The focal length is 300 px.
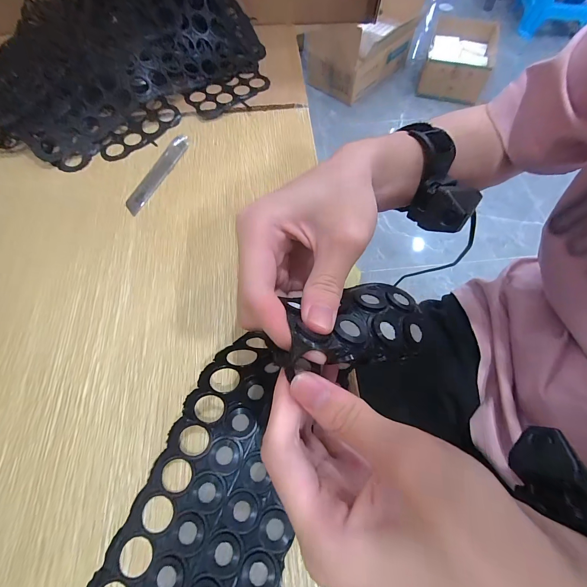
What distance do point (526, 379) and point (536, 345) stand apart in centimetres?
3.5

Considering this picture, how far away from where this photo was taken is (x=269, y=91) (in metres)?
0.358

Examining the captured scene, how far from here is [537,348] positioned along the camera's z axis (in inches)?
11.64

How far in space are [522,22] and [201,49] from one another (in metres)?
2.243

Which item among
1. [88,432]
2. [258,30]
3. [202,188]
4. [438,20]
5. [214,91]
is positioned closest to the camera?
[88,432]

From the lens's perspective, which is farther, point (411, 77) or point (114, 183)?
point (411, 77)

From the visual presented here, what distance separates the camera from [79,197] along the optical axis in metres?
0.301

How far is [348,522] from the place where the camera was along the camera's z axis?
111mm

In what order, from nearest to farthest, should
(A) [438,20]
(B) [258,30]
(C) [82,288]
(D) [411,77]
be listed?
(C) [82,288] < (B) [258,30] < (D) [411,77] < (A) [438,20]

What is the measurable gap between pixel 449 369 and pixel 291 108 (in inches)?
13.99

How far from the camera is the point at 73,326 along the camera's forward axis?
23.8cm

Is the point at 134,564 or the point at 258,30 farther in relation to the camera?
the point at 258,30

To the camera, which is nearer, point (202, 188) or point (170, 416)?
point (170, 416)

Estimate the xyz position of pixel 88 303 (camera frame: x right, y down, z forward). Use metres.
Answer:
(-0.168, 0.008, 0.246)

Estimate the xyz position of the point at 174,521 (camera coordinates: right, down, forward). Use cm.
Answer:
(-7.2, 13.7, 18.1)

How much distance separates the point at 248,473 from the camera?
0.624ft

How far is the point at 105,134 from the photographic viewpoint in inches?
12.89

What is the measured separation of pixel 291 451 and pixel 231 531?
0.098 meters

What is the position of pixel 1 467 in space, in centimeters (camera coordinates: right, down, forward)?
(-19.6, 11.6, 20.1)

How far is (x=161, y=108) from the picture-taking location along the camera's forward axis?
34.4 centimetres

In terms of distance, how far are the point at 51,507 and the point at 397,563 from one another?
213 mm

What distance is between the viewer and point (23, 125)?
0.311 metres

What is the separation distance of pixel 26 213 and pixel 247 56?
31.7 cm
